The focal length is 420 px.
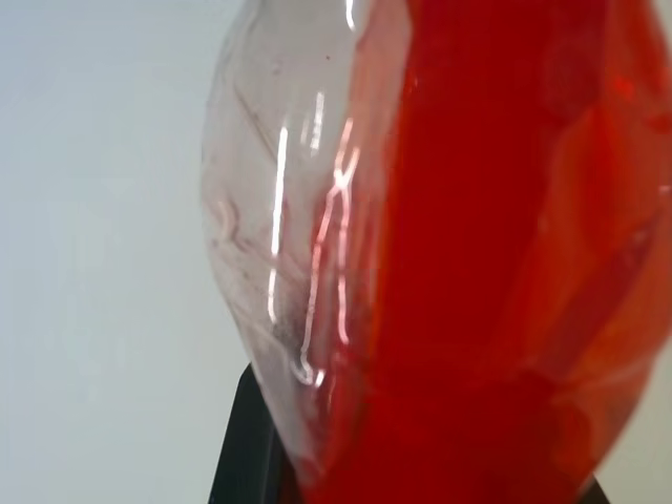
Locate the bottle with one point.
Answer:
[473, 253]

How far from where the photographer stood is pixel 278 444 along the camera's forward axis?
0.061 metres

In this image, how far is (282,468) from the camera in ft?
0.196

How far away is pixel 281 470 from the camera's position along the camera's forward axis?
59 mm

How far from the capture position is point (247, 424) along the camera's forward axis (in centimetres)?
6.4
